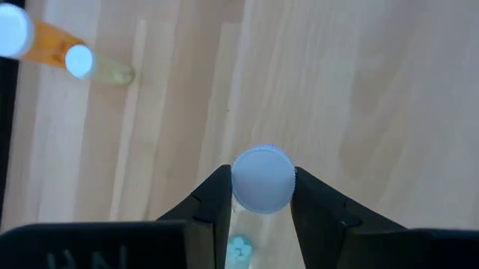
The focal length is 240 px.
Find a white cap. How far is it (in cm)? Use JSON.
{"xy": [263, 170], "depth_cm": 9.4}
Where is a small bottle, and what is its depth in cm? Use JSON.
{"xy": [88, 66], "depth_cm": 19.9}
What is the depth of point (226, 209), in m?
0.066
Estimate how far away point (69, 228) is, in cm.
3.5
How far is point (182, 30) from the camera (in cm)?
24.6
